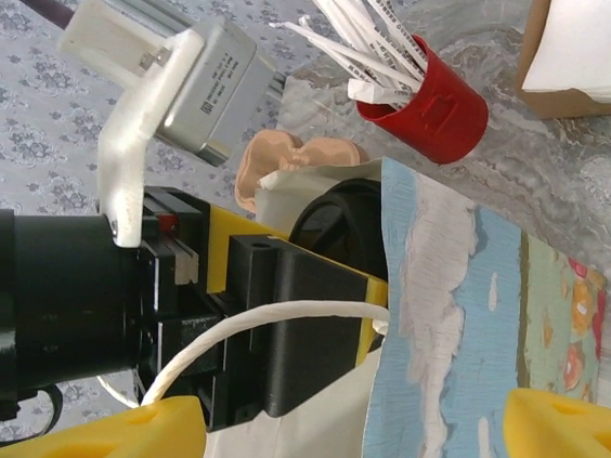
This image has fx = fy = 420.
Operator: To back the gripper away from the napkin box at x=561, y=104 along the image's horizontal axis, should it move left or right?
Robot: left
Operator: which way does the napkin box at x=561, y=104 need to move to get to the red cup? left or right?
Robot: left
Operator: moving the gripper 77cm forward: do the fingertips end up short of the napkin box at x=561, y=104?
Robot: no
